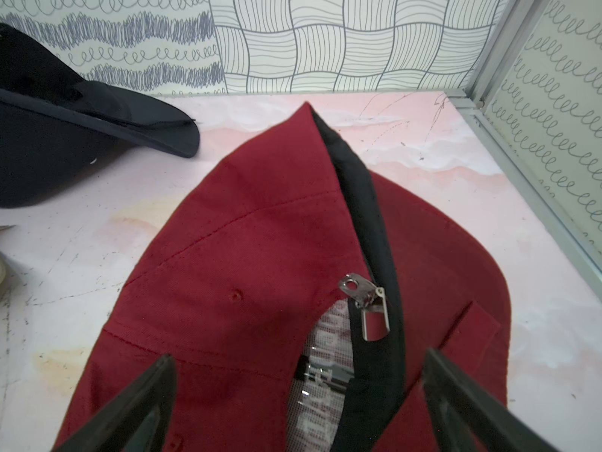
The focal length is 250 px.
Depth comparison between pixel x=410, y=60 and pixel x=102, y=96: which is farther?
pixel x=410, y=60

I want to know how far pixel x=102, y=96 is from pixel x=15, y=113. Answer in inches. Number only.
5.0

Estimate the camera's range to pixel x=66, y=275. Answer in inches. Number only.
7.7

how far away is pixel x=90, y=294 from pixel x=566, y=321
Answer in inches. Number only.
13.7

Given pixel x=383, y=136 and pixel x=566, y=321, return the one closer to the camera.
pixel x=566, y=321

